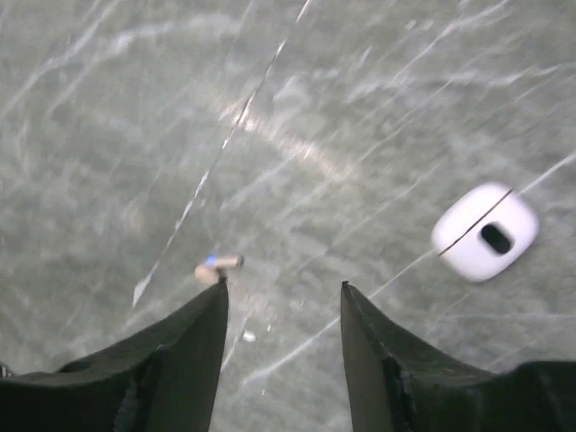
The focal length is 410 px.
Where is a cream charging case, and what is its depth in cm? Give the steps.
Pixel: (489, 228)
Edges: (450, 266), (519, 197)
Size in pixels = sqrt((519 - 450)^2 + (266 - 197)^2) = 98 px
Physical size ≈ 5.3 cm
Depth = focal length * physical size / size in pixels = 410 * 5.3 / 98 = 22.2 cm
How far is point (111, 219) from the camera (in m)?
0.295
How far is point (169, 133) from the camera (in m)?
0.286
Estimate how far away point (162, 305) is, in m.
0.284
